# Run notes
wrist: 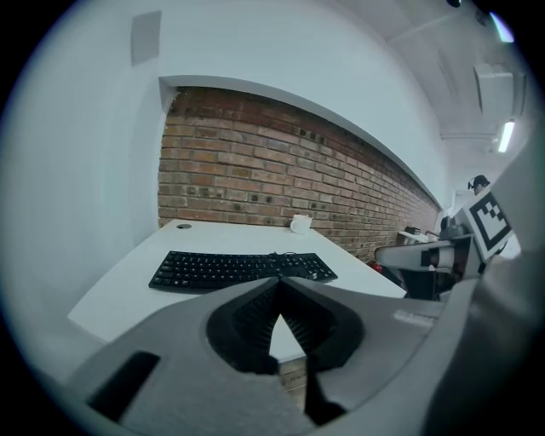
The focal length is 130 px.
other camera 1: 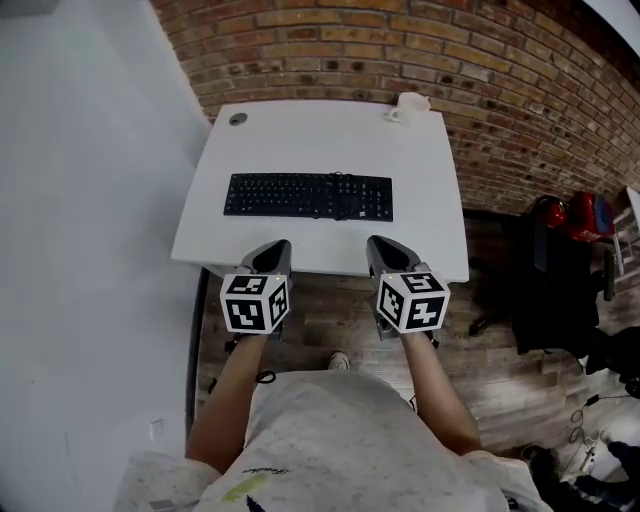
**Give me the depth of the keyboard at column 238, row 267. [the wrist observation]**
28.5 cm

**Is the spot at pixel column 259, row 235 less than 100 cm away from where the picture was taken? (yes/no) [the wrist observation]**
Yes

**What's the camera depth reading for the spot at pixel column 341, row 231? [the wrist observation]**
88.3 cm

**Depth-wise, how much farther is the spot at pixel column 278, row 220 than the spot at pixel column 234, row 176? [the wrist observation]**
12.4 cm

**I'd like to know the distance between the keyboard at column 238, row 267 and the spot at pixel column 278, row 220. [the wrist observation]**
45.9 cm

